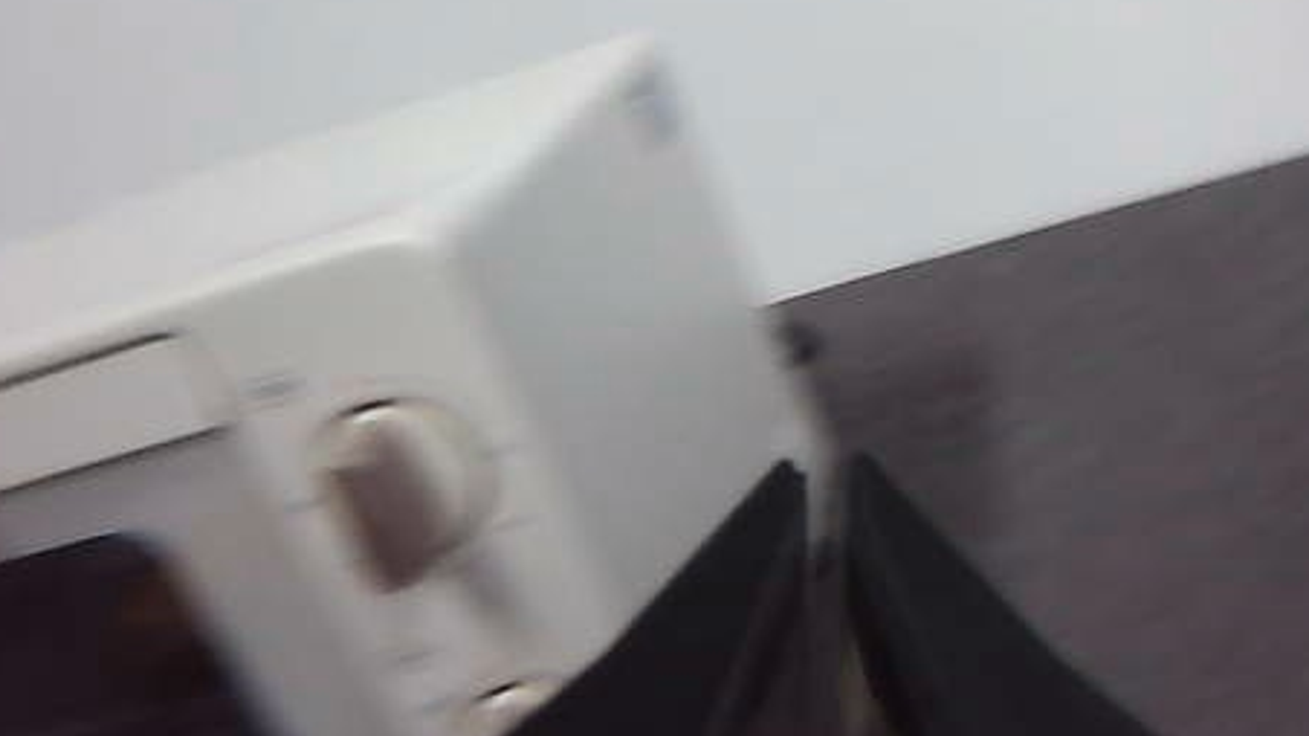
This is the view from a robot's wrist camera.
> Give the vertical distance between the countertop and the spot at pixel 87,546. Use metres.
roughly 0.153 m
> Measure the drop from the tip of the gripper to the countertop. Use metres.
roughly 0.193 m
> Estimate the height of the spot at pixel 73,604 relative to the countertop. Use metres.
roughly 0.140 m
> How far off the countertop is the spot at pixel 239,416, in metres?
roughly 0.174 m
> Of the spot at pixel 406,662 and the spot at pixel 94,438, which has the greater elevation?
the spot at pixel 94,438
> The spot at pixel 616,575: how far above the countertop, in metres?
roughly 0.112 m
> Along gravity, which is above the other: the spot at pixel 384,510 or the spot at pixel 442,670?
the spot at pixel 384,510
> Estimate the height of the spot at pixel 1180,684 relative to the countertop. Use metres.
roughly 0.000 m
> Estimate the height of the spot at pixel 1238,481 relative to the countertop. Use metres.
roughly 0.000 m
